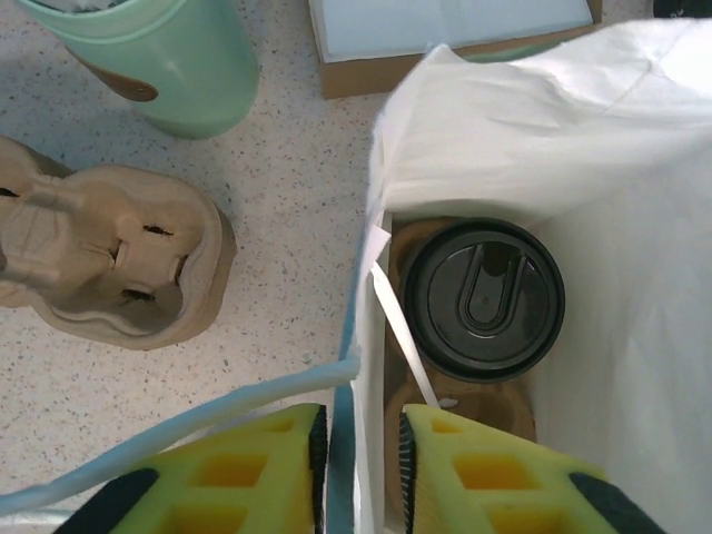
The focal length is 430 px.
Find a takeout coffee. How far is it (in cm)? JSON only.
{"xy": [482, 298], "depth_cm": 22.0}
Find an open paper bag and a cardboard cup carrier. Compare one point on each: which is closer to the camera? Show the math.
Open paper bag: at (623, 200), depth ≈ 19.2 cm
Cardboard cup carrier: at (99, 256), depth ≈ 28.3 cm
Comparison: 19.2 < 28.3
Closer: open paper bag
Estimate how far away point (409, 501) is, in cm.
7.3
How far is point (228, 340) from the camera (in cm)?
34.4
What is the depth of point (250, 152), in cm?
35.5
